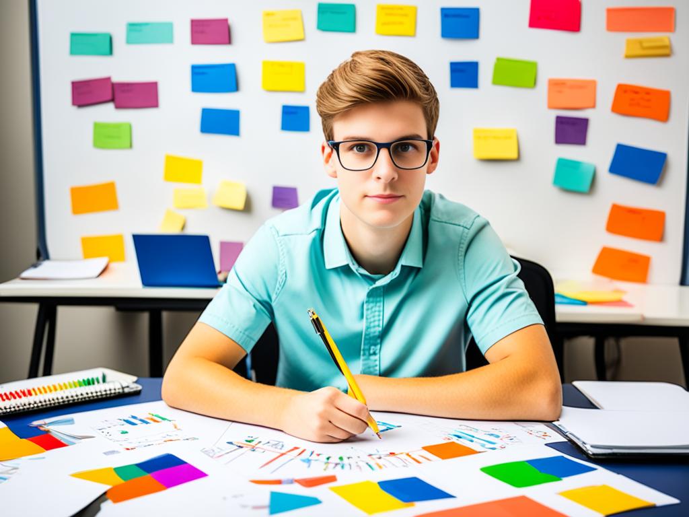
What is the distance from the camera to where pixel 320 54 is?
2.45m

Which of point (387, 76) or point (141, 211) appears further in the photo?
point (141, 211)

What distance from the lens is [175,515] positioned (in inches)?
25.9

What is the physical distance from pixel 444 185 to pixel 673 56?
36.1 inches

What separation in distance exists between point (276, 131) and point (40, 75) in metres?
0.94

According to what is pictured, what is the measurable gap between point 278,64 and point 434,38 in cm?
58

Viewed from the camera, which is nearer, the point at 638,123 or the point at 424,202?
the point at 424,202

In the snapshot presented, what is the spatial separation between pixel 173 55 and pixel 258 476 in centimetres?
209

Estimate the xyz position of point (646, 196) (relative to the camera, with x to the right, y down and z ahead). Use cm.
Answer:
(109, -22, 240)

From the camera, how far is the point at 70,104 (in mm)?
2541

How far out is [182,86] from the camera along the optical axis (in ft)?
8.22

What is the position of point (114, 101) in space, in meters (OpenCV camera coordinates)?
(-0.88, -0.60, 2.52)

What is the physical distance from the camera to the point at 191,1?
2.47 meters

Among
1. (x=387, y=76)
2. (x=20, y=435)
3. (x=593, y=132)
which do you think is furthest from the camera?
(x=593, y=132)

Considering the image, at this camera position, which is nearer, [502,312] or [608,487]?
[608,487]

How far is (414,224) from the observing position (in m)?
1.24

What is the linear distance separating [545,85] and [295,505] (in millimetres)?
2075

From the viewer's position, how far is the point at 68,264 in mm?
2430

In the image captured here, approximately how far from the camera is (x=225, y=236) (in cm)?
254

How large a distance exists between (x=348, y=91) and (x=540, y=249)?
1.55m

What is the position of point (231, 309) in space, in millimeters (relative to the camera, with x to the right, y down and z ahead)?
(-203, 92, 1191)

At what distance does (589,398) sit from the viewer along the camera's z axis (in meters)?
1.08

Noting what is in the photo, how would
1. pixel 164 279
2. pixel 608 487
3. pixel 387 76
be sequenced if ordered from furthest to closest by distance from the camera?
pixel 164 279
pixel 387 76
pixel 608 487
